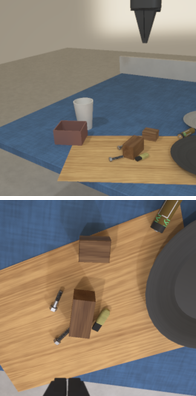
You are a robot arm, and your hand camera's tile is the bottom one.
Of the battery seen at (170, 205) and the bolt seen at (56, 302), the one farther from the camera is the bolt.
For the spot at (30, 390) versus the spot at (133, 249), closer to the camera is the spot at (133, 249).
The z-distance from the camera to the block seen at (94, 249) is 385 mm.
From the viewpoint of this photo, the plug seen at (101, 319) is 459 mm away.
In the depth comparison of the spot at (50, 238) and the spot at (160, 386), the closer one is the spot at (50, 238).
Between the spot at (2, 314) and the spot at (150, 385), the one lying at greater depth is the spot at (150, 385).
